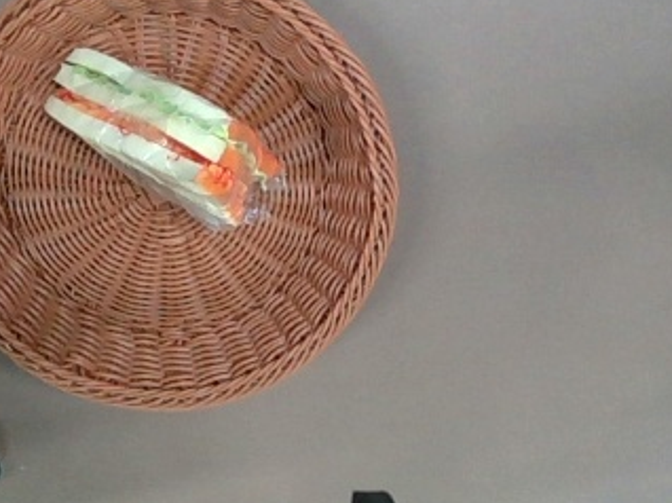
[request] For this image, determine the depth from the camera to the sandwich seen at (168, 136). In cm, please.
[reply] Roughly 42.3 centimeters from the viewpoint.
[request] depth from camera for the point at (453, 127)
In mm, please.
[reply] It's 566 millimeters away.
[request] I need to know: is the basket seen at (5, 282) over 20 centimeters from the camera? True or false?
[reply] True
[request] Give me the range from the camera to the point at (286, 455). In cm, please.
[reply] It's 63.3 centimeters away.
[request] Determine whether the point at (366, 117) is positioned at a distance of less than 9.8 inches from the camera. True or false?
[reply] False
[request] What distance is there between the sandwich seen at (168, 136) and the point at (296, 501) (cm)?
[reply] approx 34.4 centimeters
